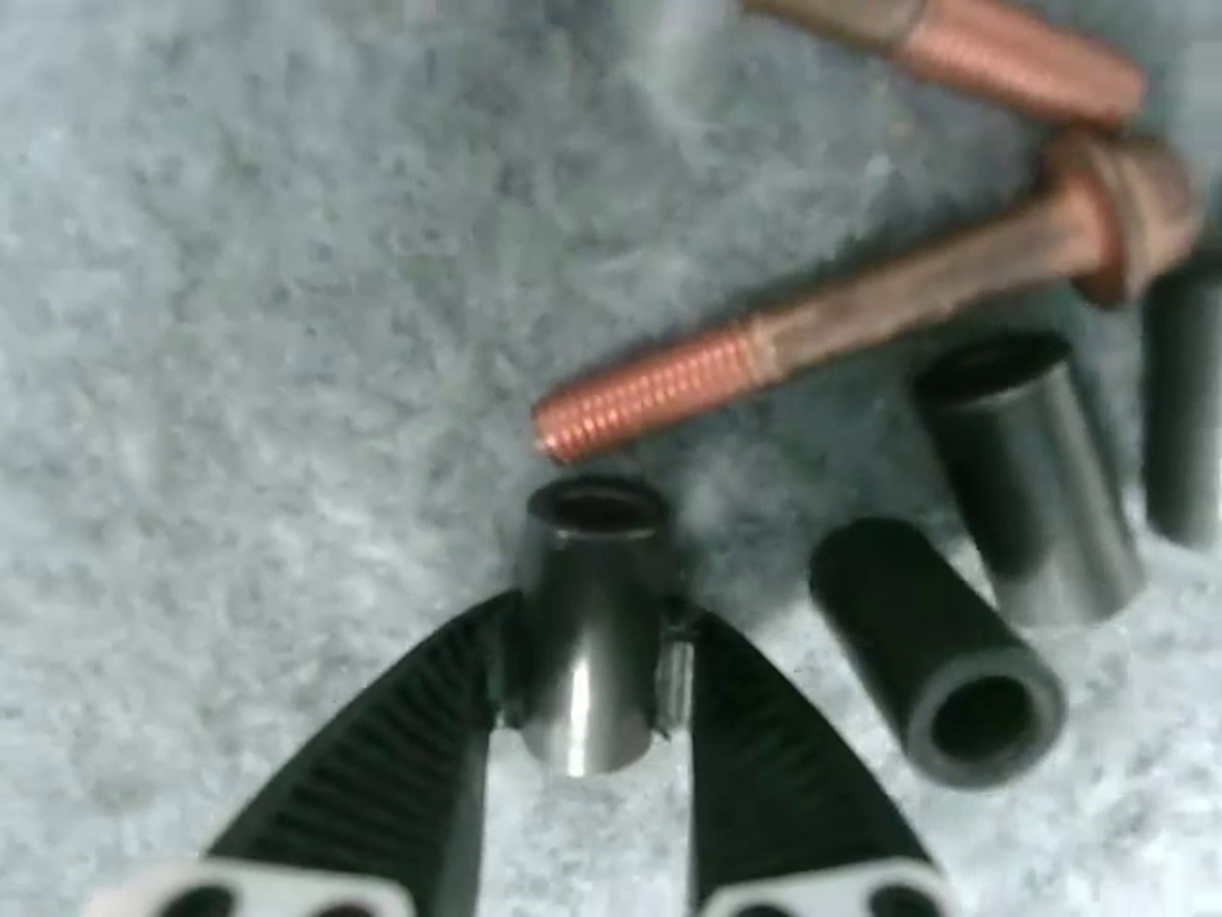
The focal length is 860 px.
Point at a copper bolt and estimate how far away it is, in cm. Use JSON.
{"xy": [842, 337], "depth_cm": 11.2}
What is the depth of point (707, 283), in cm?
11.9
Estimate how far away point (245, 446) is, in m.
0.129
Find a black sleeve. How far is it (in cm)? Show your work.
Pixel: (590, 593)
Edges: (506, 622), (687, 628)
Size in pixels = sqrt((687 - 506)^2 + (628 - 622)^2) = 181 px
Real size: about 2.5 cm
Depth = focal length * real size / size in pixels = 860 * 2.5 / 181 = 11.9 cm
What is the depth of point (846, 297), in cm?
11.1
